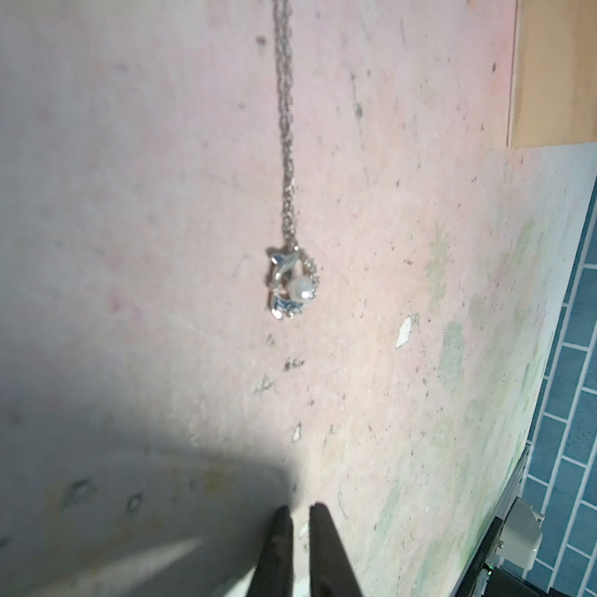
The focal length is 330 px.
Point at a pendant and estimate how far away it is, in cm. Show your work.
Location: (293, 276)
Edge pixels: (292, 249), (294, 315)
Size in pixels = √((294 - 292)² + (315 - 249)²) = 66 px
Physical size ≈ 1.5 cm
Distance from the camera = focal length × physical size / size in pixels = 330 × 1.5 / 66 = 7.5 cm
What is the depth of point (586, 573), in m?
0.60
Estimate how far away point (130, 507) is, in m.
0.06
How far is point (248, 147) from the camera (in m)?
0.06
